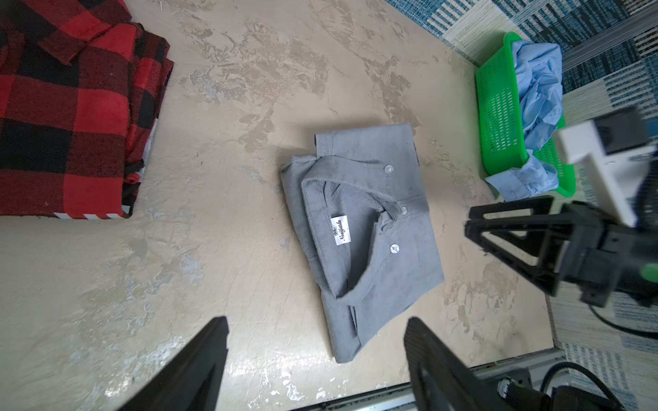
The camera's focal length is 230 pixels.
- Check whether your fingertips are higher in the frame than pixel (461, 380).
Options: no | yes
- yes
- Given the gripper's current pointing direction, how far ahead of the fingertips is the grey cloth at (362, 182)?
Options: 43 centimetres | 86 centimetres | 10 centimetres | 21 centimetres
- 21 centimetres
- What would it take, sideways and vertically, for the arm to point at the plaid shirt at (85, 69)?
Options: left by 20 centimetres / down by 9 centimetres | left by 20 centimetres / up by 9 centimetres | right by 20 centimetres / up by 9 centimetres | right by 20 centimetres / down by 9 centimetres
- left by 20 centimetres / up by 9 centimetres
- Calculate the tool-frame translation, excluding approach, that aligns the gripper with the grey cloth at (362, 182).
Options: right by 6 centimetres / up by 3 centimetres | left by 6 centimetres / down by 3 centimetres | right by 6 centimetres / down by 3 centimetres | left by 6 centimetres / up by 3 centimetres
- right by 6 centimetres / down by 3 centimetres
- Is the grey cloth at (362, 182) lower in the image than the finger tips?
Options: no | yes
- no
